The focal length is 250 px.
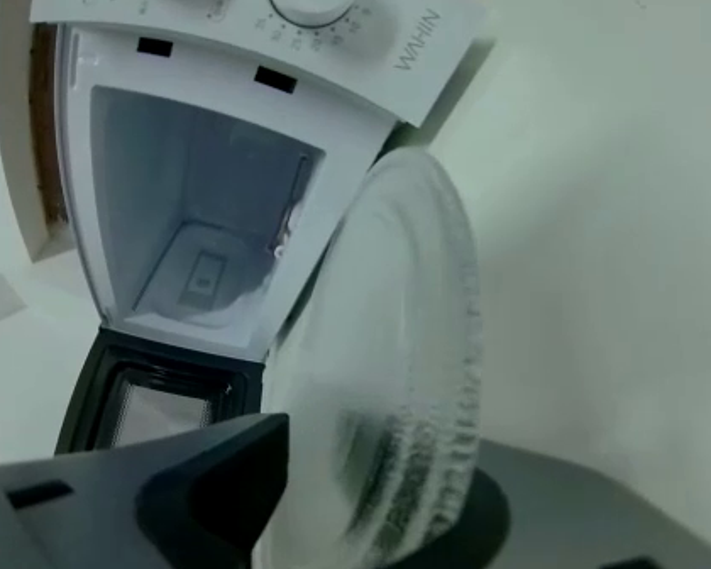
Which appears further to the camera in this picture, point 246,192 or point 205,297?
point 246,192

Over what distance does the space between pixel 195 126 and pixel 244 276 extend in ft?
0.89

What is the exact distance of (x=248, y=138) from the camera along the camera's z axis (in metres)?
0.38

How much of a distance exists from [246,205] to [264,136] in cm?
14.1

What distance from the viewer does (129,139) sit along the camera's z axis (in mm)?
165

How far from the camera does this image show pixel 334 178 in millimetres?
180

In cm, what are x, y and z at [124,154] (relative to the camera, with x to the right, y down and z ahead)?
(-20.9, -12.3, 16.6)

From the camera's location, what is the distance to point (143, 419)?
0.22 metres

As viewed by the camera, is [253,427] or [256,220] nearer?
[253,427]

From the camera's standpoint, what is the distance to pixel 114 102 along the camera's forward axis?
121mm

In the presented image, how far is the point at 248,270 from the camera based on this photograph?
0.44 metres

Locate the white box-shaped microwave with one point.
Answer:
(278, 11)

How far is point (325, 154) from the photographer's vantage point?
166 mm

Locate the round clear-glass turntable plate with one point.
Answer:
[390, 314]

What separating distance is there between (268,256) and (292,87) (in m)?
0.36

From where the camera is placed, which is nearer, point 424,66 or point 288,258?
point 424,66

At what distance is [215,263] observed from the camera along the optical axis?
0.44 m

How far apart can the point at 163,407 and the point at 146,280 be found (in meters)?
0.19

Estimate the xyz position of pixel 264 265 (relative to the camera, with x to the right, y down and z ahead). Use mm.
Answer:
(-164, -36, 444)
